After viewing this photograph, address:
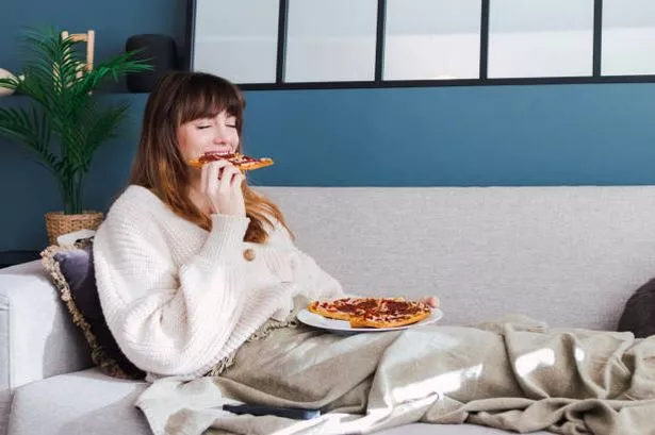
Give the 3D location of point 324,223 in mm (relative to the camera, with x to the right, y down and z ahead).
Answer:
(-9, 18, 2428)

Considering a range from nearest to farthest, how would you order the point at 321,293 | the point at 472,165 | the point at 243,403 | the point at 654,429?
1. the point at 654,429
2. the point at 243,403
3. the point at 321,293
4. the point at 472,165

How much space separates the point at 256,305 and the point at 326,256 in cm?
64

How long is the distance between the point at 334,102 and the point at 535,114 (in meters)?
0.72

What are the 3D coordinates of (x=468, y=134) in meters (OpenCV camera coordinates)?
(0.49, -0.29, 2.95)

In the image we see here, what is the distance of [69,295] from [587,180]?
182 cm

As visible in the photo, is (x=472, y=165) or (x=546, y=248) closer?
(x=546, y=248)

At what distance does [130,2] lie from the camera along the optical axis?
3465 millimetres

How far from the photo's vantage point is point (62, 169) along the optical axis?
133 inches

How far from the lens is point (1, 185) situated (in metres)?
3.60

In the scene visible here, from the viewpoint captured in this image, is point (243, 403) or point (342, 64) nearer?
point (243, 403)

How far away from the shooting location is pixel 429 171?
302 cm

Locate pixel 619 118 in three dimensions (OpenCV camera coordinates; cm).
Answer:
(97, -33, 281)

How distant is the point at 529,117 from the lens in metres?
2.88

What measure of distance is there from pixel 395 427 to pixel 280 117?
1844 millimetres

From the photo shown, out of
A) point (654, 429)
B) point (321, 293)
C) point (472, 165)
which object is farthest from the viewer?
point (472, 165)

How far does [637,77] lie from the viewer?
9.30ft

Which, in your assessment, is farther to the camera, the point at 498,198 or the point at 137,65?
the point at 137,65

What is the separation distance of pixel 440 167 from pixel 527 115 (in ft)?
1.16

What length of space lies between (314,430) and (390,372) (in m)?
0.19

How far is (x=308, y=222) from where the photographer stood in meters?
2.44

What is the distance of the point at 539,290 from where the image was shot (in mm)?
2244

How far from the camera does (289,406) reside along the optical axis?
158cm
